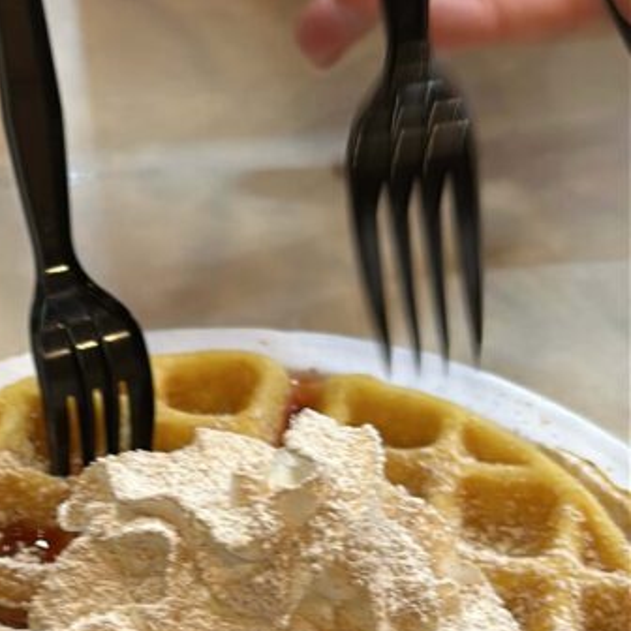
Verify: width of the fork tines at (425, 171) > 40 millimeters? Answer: Nope
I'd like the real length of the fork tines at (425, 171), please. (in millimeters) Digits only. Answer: 57
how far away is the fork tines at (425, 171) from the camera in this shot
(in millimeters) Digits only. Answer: 480
